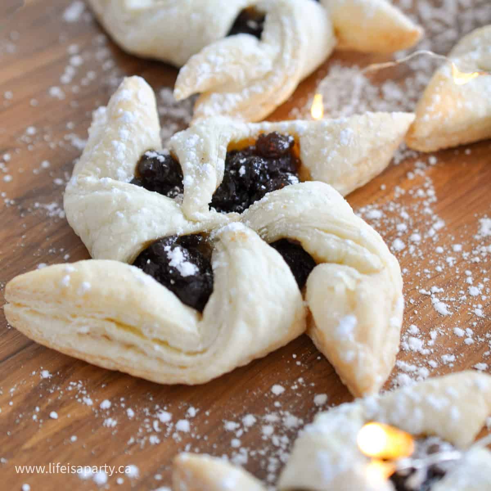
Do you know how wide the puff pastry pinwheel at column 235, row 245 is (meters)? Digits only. 0.080
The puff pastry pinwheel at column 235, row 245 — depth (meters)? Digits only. 0.222
